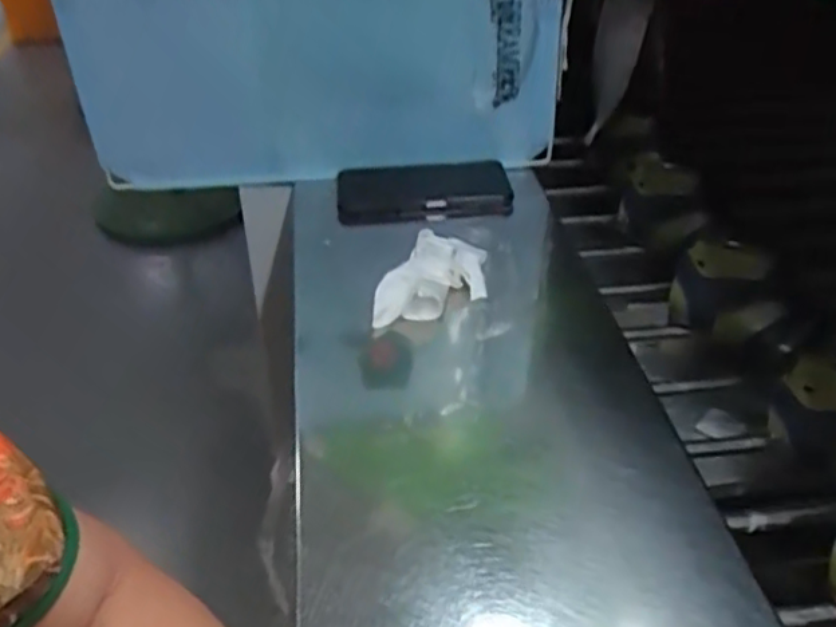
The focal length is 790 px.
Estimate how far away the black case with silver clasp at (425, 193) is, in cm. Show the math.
Opposite edges: (337, 198), (512, 187)
Actual size: about 17.9 cm
Apparent size = sqrt((512 - 337)^2 + (198 - 187)^2) = 175 px
Distance = focal length * actual size / apparent size = 790 * 17.9 / 175 = 80.8 cm
